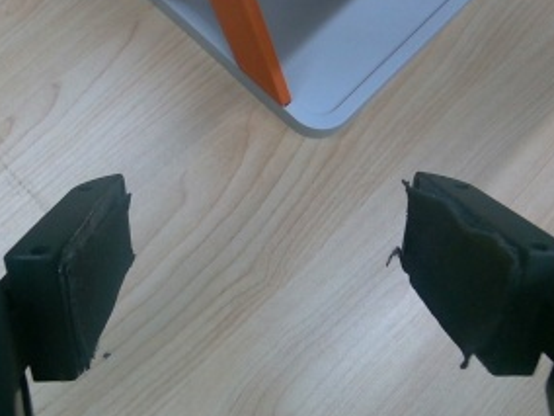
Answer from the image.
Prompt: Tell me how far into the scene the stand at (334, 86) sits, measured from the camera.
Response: 26.4 centimeters

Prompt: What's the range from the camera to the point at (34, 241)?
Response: 7.3 centimeters

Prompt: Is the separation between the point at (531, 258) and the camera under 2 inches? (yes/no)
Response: No

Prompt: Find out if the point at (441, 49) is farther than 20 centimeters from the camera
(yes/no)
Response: Yes

